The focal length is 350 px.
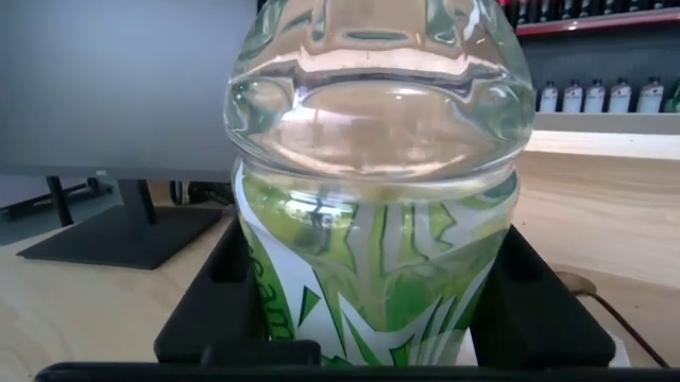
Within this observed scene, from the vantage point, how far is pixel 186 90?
455mm

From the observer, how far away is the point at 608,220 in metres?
0.36

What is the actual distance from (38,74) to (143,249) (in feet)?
0.98

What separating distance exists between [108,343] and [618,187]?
51.5cm

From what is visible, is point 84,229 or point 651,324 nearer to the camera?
point 651,324

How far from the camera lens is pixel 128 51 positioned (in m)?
0.47

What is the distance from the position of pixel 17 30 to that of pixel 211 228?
1.268ft

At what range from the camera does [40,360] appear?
0.30 metres

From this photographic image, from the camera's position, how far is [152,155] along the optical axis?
0.47 meters

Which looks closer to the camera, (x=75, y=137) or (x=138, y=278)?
(x=138, y=278)

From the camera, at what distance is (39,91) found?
50.3cm

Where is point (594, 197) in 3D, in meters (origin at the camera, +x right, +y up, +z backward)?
(0.264, -0.007, -0.360)

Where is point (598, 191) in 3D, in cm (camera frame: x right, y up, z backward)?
(26.5, -0.1, -35.6)

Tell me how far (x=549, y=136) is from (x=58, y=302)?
1.681 ft

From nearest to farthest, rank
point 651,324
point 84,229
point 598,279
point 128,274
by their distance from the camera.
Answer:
point 651,324 < point 598,279 < point 128,274 < point 84,229

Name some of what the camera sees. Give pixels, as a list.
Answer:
- bottle (371, 212)

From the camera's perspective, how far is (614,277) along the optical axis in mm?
373

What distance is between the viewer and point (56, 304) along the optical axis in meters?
0.38
